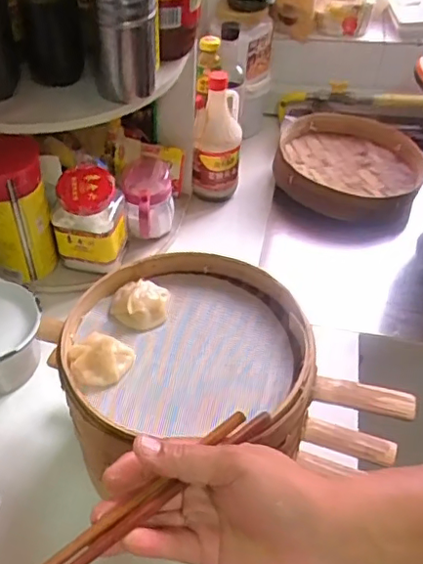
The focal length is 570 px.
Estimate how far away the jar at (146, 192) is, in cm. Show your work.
Endpoints: (142, 154), (158, 239)
True size ≈ 14.0 cm
Size in the image = √((158 − 142)² + (239 − 154)²) = 86 px
Depth = focal length × true size / size in the image = 570 × 14.0 / 86 = 92.8 cm
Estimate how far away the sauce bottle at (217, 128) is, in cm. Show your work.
Endpoints: (222, 70), (214, 202)
True size ≈ 22.3 cm
Size in the image = √((222 − 214)² + (202 − 70)²) = 132 px
Depth = focal length × true size / size in the image = 570 × 22.3 / 132 = 96.3 cm
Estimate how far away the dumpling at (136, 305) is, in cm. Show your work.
Endpoints: (110, 305), (168, 305)
True size ≈ 6.3 cm
Size in the image = 168 − 110 = 58 px
Depth = focal length × true size / size in the image = 570 × 6.3 / 58 = 61.9 cm
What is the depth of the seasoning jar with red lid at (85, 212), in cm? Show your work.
Endpoints: (89, 163), (89, 272)
True size ≈ 16.2 cm
Size in the image = 272 − 163 = 109 px
Depth = focal length × true size / size in the image = 570 × 16.2 / 109 = 84.7 cm
